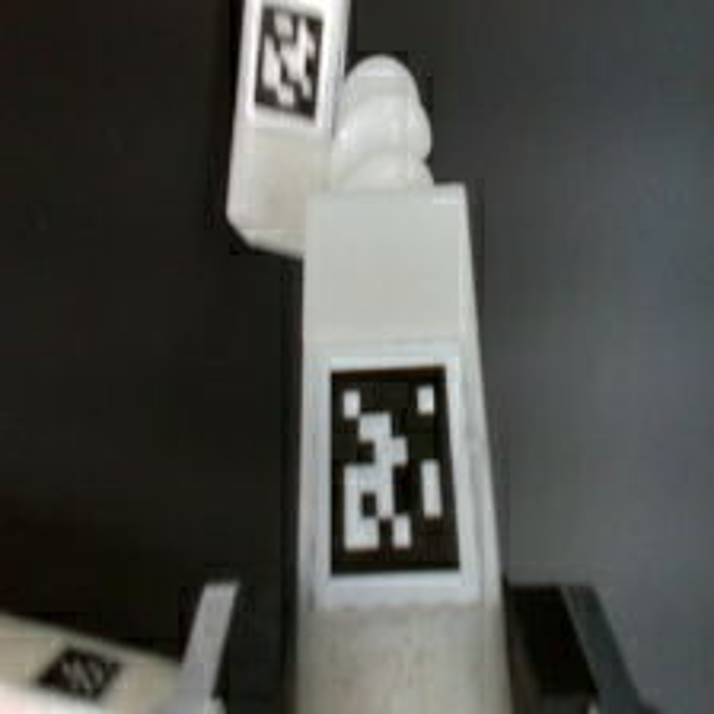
The point at (71, 160) lies at roughly 18.3 centimeters from the camera.
The z-distance from the camera to the point at (199, 482) is 18.5 centimeters.
From where the picture was taken, the point at (14, 336) is about 18.3 centimeters away.
A straight line from the point at (635, 600) to the point at (610, 291) would be 6.5 centimeters long.
From where the picture was taken, the point at (635, 600) is about 18.8 centimeters away.
Looking through the camera, the point at (109, 74) is about 18.4 centimeters away.
A string stretched from the point at (431, 116) to the point at (199, 482) would measure 11.4 centimeters.
The point at (610, 291) has a depth from the camera of 18.6 centimeters.
